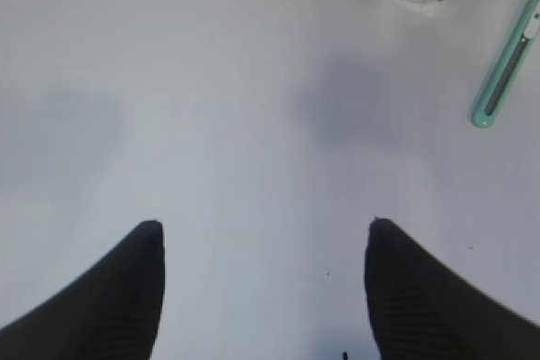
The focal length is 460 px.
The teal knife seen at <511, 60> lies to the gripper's right.
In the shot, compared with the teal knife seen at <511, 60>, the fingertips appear lower.
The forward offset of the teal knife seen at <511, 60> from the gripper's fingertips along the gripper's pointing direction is 249 millimetres.
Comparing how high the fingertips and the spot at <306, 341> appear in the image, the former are higher.
